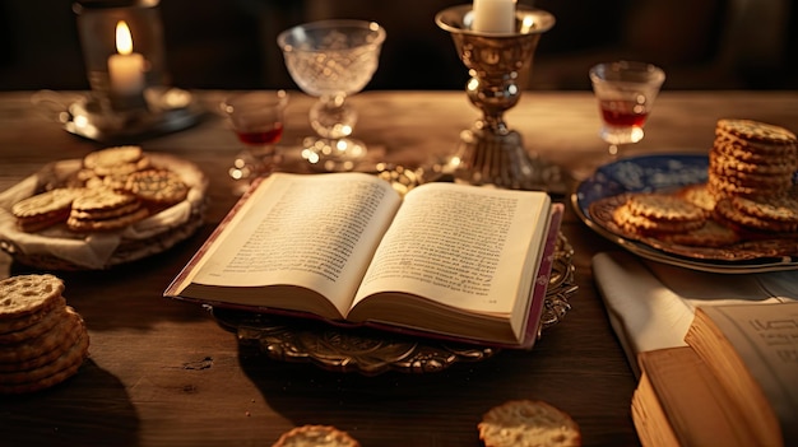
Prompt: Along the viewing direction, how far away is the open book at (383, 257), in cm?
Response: The open book at (383, 257) sits about 79.3 cm away.

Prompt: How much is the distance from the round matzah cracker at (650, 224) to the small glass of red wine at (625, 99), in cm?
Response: About 17.0 cm, straight-line.

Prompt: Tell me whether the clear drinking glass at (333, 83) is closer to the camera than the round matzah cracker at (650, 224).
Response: no

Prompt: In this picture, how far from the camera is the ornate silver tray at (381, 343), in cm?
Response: It's roughly 76.2 cm from the lens.

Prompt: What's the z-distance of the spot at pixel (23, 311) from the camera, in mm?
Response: It's 727 mm away.

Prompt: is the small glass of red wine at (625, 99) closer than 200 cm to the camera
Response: yes

